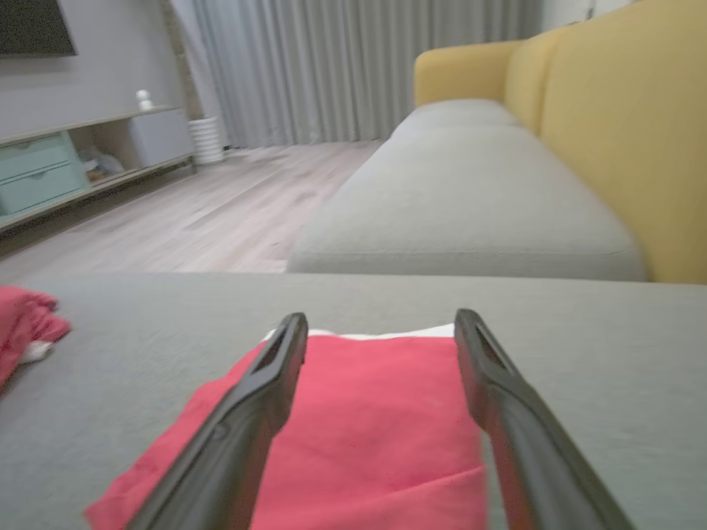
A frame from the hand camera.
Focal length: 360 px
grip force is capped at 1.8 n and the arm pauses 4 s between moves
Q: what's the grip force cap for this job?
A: 1.8 n
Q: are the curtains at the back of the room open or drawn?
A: drawn closed
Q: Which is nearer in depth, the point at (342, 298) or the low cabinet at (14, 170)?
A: The point at (342, 298).
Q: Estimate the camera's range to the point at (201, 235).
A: About 172 cm.
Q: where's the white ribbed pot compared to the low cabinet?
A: the white ribbed pot is on the floor next to the end of the low cabinet.
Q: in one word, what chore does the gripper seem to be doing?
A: folding
